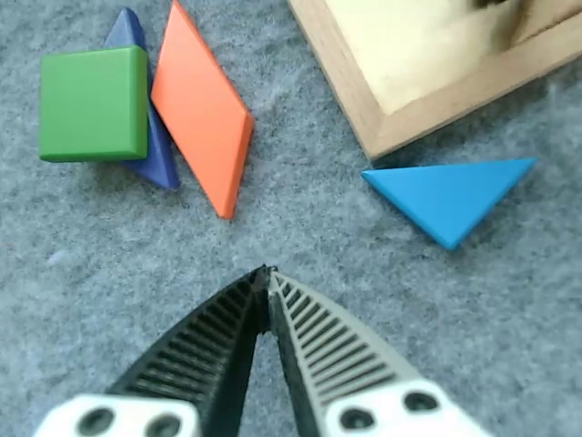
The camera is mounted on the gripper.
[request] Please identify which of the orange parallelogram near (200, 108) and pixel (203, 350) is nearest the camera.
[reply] pixel (203, 350)
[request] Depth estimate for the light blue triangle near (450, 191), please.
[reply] 4.5 in
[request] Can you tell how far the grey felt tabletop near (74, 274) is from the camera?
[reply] 5.7 in
